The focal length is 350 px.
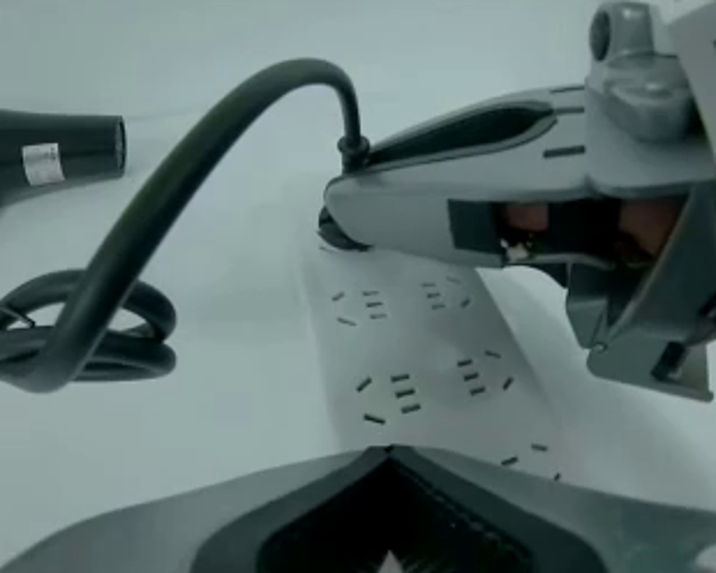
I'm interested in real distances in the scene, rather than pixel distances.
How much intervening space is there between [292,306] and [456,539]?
0.136 meters

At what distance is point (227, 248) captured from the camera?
207 mm

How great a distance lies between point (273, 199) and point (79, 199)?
15.3 centimetres

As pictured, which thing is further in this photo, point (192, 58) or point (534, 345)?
point (192, 58)

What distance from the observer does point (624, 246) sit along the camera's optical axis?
0.088 metres

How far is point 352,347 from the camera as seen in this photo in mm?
144

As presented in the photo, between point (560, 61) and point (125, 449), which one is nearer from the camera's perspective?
point (125, 449)

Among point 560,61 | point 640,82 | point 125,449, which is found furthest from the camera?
point 560,61

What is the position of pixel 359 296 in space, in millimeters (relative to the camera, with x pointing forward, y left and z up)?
(160, 0, -5)

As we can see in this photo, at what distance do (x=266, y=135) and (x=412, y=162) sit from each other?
23.6cm

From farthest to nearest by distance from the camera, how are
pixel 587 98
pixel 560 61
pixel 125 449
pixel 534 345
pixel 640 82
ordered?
pixel 560 61
pixel 534 345
pixel 125 449
pixel 587 98
pixel 640 82

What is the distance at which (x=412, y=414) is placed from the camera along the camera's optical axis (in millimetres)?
125

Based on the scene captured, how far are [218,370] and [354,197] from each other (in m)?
0.101

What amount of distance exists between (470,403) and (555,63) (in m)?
0.618

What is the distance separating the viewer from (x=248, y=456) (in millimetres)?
133

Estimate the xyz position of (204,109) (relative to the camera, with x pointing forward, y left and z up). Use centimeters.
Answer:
(33.4, 16.5, 18.5)

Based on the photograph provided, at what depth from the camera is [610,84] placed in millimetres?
75

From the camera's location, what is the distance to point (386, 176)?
11.9cm

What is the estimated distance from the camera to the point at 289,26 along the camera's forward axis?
1.014 feet

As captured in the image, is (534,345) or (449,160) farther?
(534,345)

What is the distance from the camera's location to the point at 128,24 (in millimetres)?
244

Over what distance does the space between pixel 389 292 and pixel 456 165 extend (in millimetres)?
74

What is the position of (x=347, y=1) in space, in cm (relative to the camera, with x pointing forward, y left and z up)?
(30.9, 1.8, 30.3)
